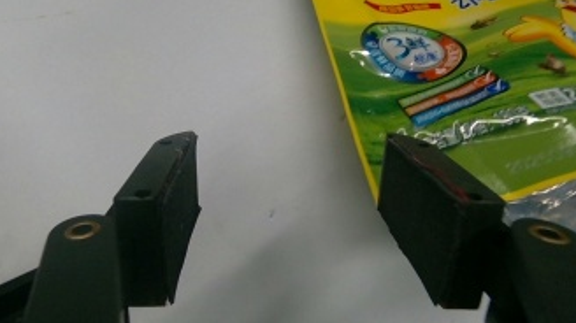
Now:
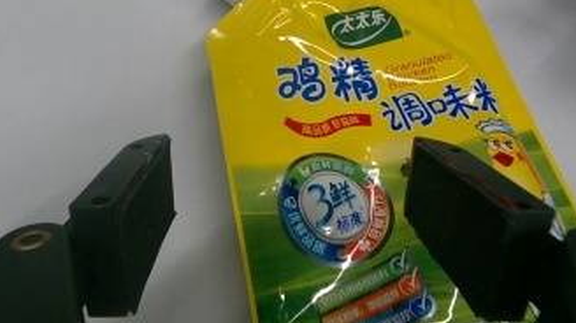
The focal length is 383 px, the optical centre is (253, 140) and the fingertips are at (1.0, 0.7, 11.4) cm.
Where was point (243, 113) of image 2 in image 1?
out of view
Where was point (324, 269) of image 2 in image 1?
[404, 85]
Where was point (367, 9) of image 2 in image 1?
out of view
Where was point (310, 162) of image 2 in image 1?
[388, 26]
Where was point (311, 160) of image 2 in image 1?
[389, 25]
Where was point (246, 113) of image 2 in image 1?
out of view
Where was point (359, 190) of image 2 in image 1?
[432, 41]
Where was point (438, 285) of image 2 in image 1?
[512, 74]
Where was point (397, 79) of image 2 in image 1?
out of view
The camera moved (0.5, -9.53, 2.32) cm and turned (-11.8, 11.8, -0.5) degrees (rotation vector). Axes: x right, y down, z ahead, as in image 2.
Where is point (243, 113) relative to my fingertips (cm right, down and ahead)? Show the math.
Match in image 1: out of view, so can't triangulate
Depth ≈ 14.4 cm
Right of the camera = (x − centre x) × depth / focal length = (243 − 253) × 14.4 / 383 = -0.4 cm
Down from the camera = (y − centre y) × depth / focal length = (113 − 140) × 14.4 / 383 = -1.0 cm
Offset = (right, down, depth) − fingertips = (-0.4, -1.0, 14.4) − (1.0, 0.7, 11.4) = (-1.4, -1.7, 3.0) cm
Between the fingers? no
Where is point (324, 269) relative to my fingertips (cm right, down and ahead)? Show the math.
Match in image 1: (404, 85)
Lens distortion: small
Corrected for the turn = (404, 85) rotated by (11.8, -11.8, 0.5) degrees = (324, 7)
Parallax in y = 7 − 269 = -262 px
Pixels from centre = 7 − 140 = -133 px
Depth = (focal length × move down − pixels from centre × move ahead) / parallax = (383 × (-9.53) − (-133) × 2.32) / (-262) = (-3649.99 − (-308.56)) / (-262) = -3341.43 / (-262) = 12.8 cm
Right of the camera = (x − centre x) × depth / focal length = (324 − 253) × 12.8 / 383 = 2.4 cm
Down from the camera = (y − centre y) × depth / focal length = (269 − 140) × 12.8 / 383 = 4.3 cm
Offset = (right, down, depth) − fingertips = (2.4, 4.3, 12.8) − (1.0, 0.7, 11.4) = (1.4, 3.6, 1.4) cm
Between the fingers? no
